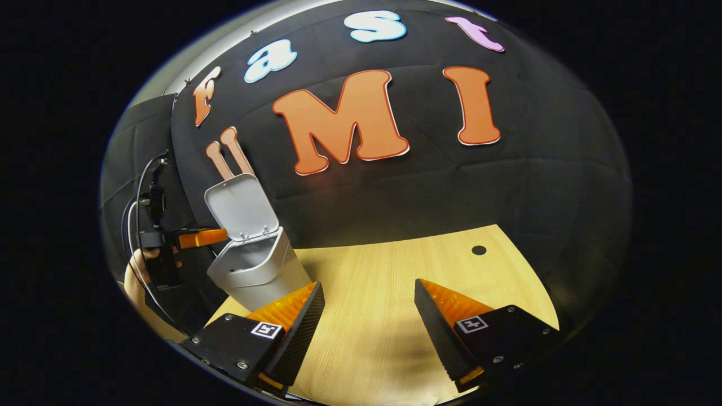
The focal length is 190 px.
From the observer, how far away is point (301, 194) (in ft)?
1.979

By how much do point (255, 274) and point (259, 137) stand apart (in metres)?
0.493

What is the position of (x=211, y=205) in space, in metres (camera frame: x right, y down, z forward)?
(-0.432, -0.008, 0.389)

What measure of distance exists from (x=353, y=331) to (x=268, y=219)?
39.9 cm

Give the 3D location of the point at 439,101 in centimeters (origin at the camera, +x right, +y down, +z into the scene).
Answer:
(21.1, -32.5, 37.6)

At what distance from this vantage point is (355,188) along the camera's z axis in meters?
0.559

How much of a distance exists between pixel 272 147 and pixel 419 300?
0.610 m

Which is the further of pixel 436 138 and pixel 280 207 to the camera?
pixel 280 207

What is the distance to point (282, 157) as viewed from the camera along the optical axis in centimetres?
53.4

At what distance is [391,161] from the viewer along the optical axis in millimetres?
494

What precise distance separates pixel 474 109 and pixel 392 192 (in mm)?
387

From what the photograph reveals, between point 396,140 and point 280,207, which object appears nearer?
point 396,140

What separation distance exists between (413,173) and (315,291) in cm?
46.1

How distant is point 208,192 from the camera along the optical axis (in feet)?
1.214

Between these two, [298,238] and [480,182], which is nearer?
[480,182]

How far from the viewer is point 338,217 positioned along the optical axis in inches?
24.97

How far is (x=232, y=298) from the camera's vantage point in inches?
20.95

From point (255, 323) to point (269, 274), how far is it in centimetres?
28.5

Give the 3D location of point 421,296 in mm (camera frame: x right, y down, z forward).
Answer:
(49, 82, 126)

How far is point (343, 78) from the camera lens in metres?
0.377

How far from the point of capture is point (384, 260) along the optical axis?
58.0 centimetres
